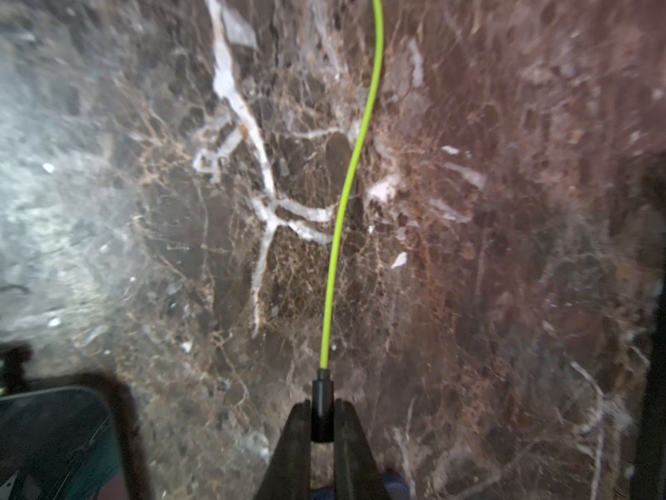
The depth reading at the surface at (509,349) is 15.9 cm.
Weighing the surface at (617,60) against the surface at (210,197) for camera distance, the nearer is the surface at (210,197).
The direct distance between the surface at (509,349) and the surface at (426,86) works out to 13.5 cm.
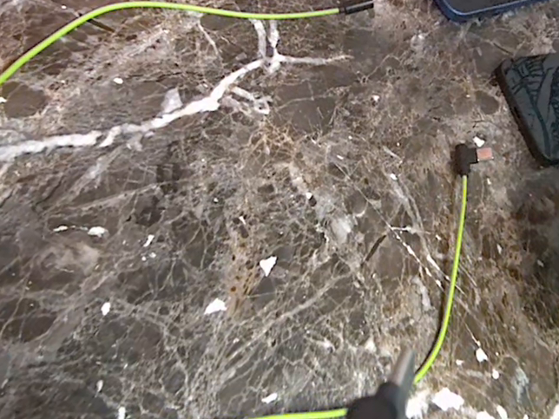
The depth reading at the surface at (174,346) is 24.1 cm.
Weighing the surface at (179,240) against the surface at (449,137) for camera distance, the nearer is the surface at (179,240).
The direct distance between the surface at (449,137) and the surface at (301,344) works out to 14.3 cm.
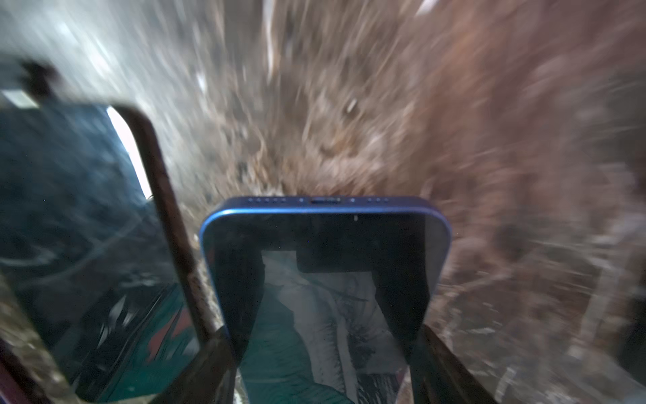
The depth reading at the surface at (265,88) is 9.7 cm.
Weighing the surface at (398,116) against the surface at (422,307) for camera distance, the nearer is the surface at (422,307).
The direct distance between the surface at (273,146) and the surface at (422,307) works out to 8.6 cm.
